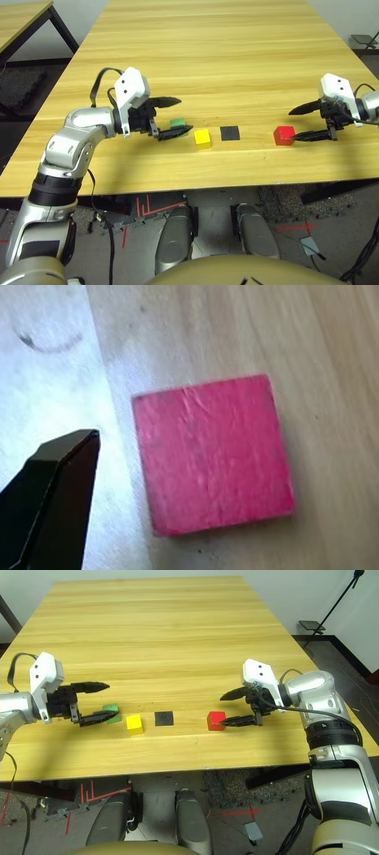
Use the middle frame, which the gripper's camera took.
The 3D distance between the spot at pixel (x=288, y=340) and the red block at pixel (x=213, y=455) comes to 6.4 centimetres.
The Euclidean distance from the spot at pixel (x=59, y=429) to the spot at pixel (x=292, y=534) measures 8.7 centimetres.
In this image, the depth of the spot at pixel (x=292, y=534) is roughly 16.8 centimetres.
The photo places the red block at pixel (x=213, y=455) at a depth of 14.1 centimetres.
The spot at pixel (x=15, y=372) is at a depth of 18.3 centimetres.
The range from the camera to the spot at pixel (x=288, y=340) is 18.2 centimetres.
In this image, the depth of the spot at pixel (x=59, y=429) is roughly 17.8 centimetres.
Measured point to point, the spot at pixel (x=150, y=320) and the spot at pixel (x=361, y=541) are 10.6 centimetres apart.
